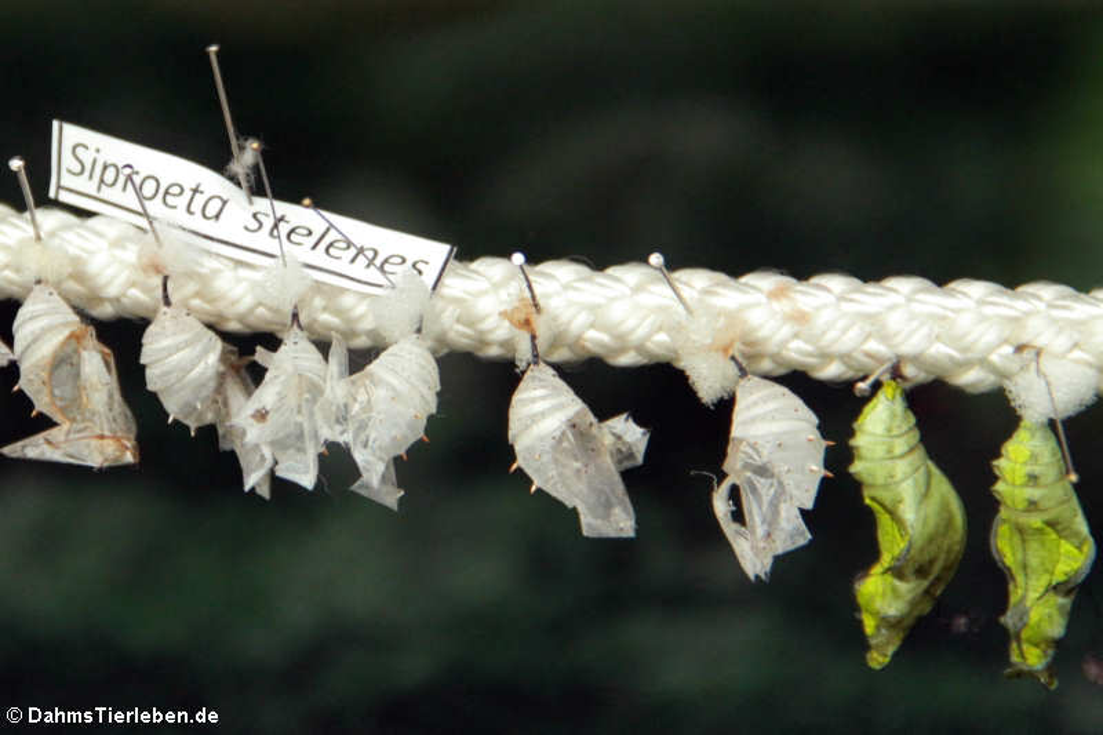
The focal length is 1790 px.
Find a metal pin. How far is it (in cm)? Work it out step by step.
Location: (228, 119)
Edge pixels: (211, 44), (250, 206)
Size in the image = √((250 - 211)² + (206 - 44)²) = 167 px
True size ≈ 1.7 cm
Depth = focal length × true size / size in the image = 1790 × 1.7 / 167 = 18.2 cm
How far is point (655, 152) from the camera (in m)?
0.205
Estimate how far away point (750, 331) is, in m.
0.187
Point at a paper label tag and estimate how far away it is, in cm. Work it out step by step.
Location: (232, 214)
Edge pixels: (53, 159), (439, 277)
Size in the image = √((439 - 53)² + (277 - 159)²) = 404 px
True size ≈ 4.3 cm
Depth = focal length × true size / size in the image = 1790 × 4.3 / 404 = 19.1 cm
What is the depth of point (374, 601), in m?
0.218
